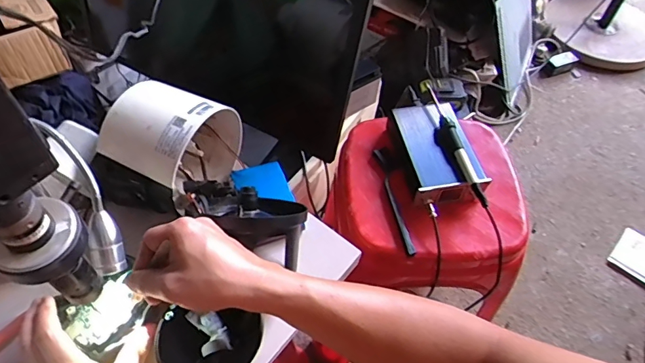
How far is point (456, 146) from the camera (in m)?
0.618
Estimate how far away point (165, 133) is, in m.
0.477
